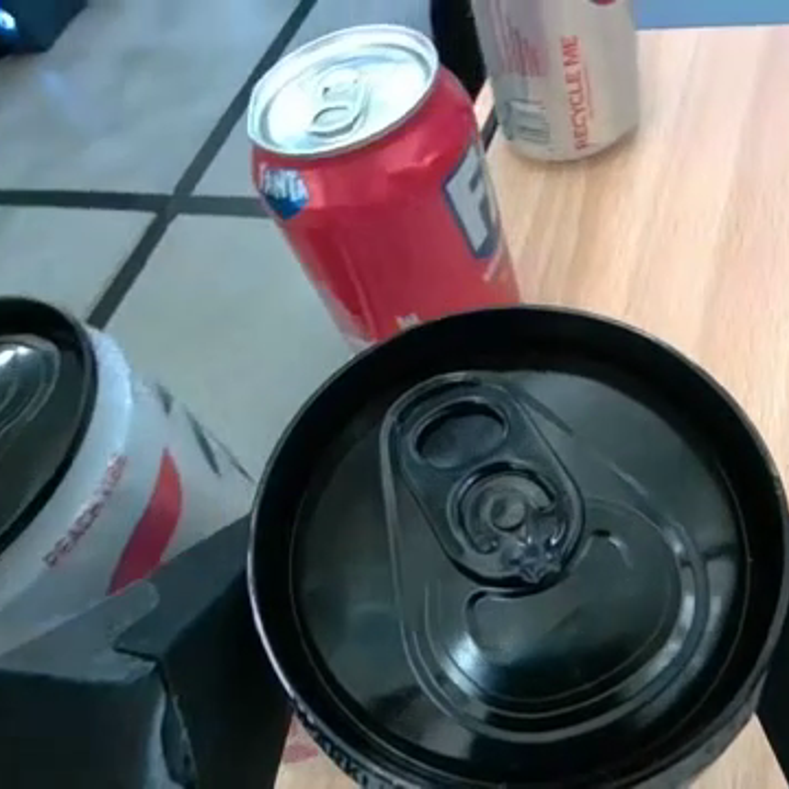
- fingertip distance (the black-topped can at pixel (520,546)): 1.1 inches
